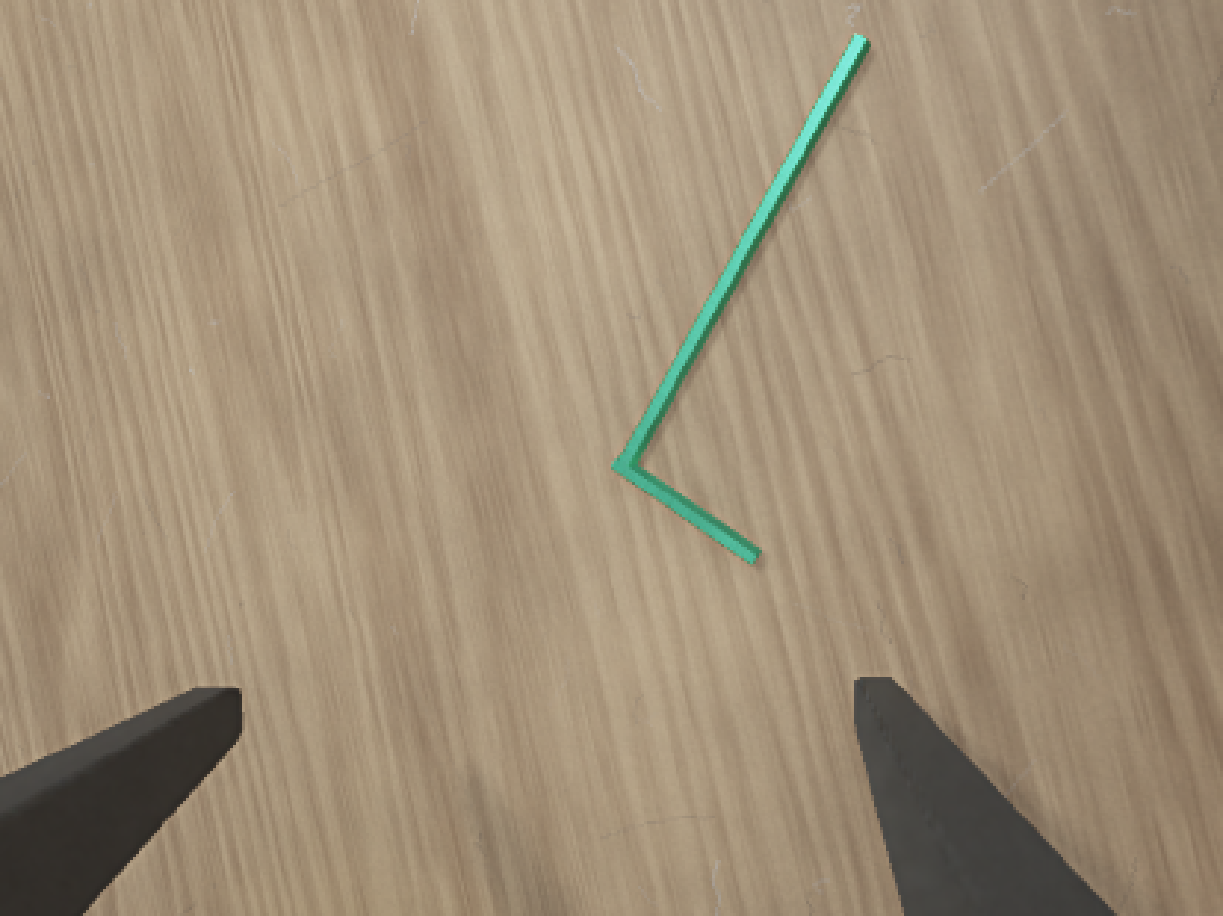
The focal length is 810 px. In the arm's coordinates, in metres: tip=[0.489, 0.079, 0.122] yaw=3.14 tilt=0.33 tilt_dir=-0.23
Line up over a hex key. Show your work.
Hex key: at (719, 302)
Spot straight below the gripper: (634, 639)
Error right in the image ≈ 0.018 m
Error up in the image ≈ 0.059 m
Image right, in the arm's axes = (cos(yaw), sin(yaw)) = (cos(3.14), sin(3.14)) = (-1.000, 0.002)
Image up, in the arm's axes = (-sin(yaw), cos(yaw)) = (-0.002, -1.000)
Move = error right × image right + error up × image up = 0.018 × (-1.000, 0.002) + 0.059 × (-0.002, -1.000) = (-0.018, -0.059) m
Target = tip + move = (0.489, 0.079) + (-0.018, -0.059) = (0.471, 0.020) m
Distance to move = √((-0.018)² + (-0.059)²) = 0.062 m
Lined up before the move (within 0.02 m)? 0.062 ≥ 0.02, so no
